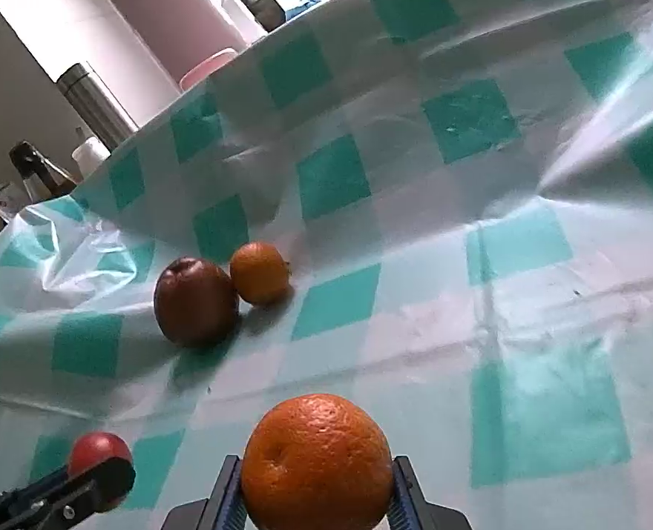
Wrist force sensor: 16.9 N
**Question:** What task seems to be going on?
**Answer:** Picking up or moving fruit

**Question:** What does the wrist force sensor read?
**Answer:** The wrist force sensor reads 16.9 N.

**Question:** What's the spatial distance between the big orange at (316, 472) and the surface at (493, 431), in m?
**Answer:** approximately 0.084 meters

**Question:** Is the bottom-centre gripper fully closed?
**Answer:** No, its jaws are apart

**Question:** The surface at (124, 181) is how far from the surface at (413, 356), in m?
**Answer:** approximately 0.389 meters

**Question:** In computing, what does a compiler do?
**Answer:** Translates source code into machine code

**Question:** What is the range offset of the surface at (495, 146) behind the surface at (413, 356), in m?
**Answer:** approximately 0.079 meters

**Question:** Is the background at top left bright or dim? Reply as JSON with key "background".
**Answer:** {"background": "bright"}

